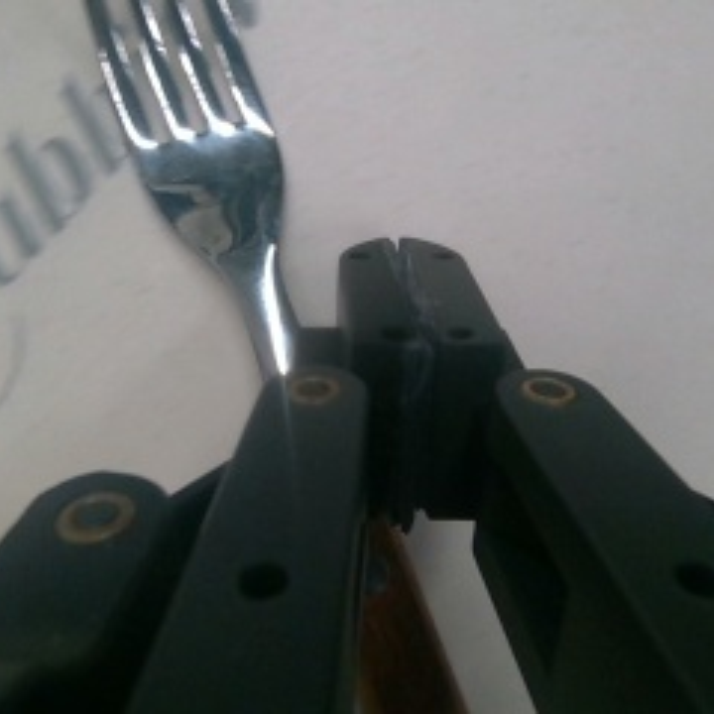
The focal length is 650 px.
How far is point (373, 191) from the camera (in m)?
0.112
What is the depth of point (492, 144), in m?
0.116
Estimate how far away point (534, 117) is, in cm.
11.8
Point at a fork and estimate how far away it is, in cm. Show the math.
Pixel: (194, 123)
Endpoints: (157, 198), (277, 153)
Apparent span = √((277 - 157)² + (198 - 153)²) = 128 px
Physical span ≈ 2.2 cm
Depth = focal length × physical span / apparent span = 650 × 2.2 / 128 = 11.2 cm
